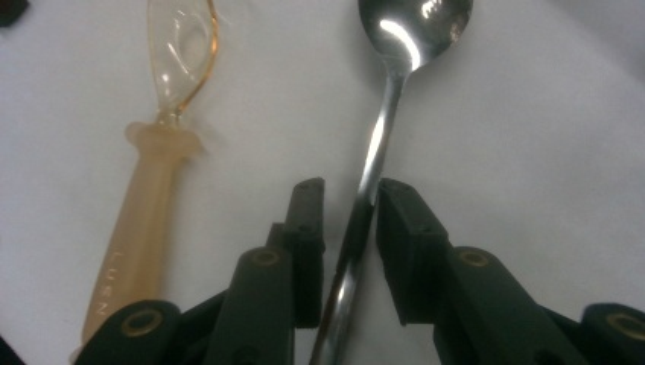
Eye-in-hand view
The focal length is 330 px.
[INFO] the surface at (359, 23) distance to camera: 117 mm
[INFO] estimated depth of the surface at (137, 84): 123 mm
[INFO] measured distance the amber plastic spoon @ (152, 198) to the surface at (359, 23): 93 mm
